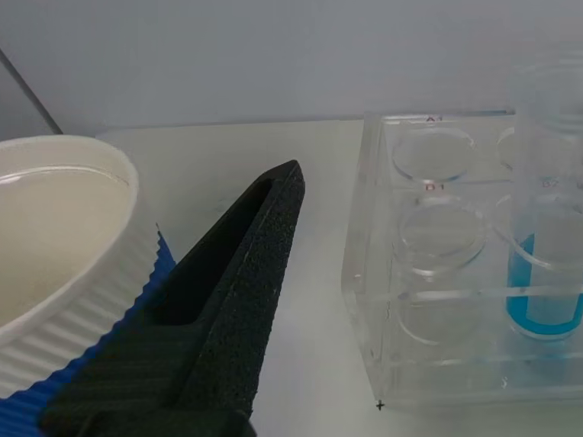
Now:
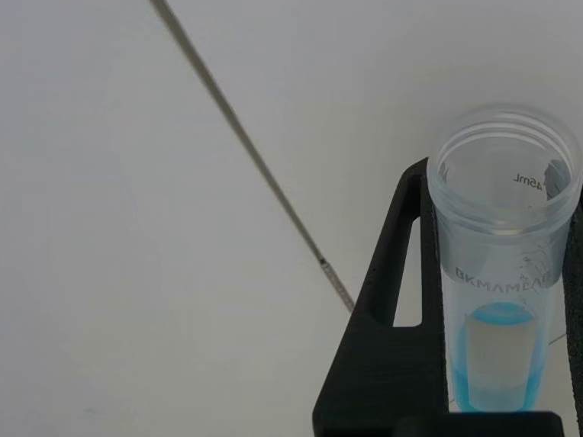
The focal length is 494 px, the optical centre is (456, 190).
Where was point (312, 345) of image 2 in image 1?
out of view
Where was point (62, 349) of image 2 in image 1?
out of view
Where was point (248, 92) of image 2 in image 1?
out of view
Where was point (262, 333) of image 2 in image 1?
out of view
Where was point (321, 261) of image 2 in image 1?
out of view
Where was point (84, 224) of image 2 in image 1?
out of view
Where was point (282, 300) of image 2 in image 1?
out of view
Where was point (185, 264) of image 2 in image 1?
out of view
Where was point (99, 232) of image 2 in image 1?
out of view
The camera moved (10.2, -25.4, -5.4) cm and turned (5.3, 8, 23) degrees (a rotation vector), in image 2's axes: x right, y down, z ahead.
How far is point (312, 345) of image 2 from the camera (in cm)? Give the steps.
In image 1: out of view, so can't triangulate
Depth by eye ≈ 30.0 cm
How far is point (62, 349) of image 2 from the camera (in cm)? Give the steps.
In image 1: out of view, so can't triangulate
Depth by eye ≈ 23.6 cm
